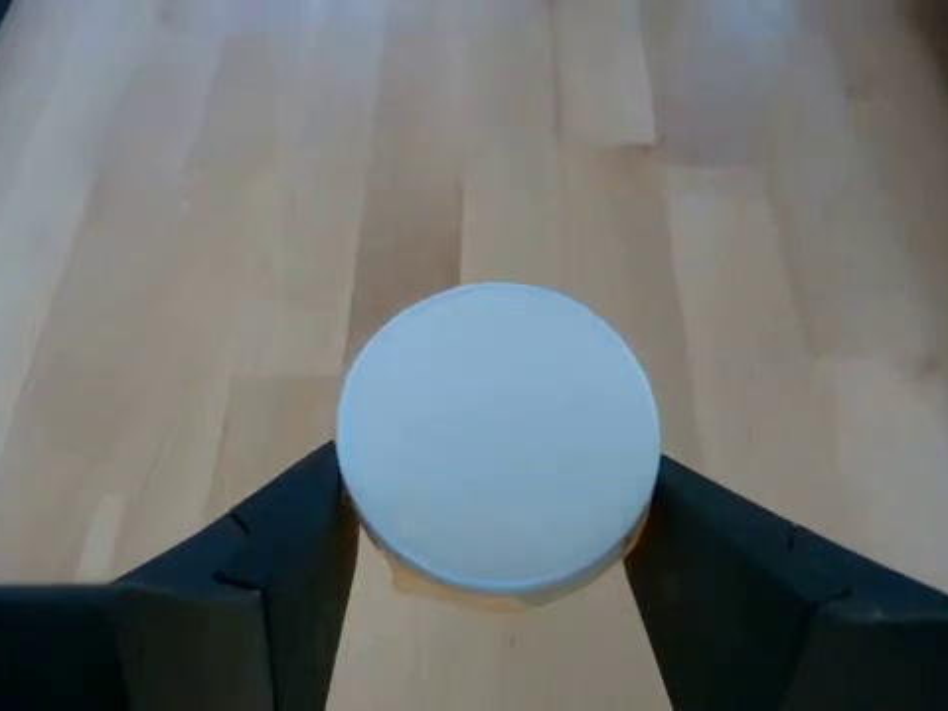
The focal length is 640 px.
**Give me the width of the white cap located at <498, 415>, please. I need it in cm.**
Maybe 4.4 centimeters.

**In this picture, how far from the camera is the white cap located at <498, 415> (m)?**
Depth: 0.089 meters.

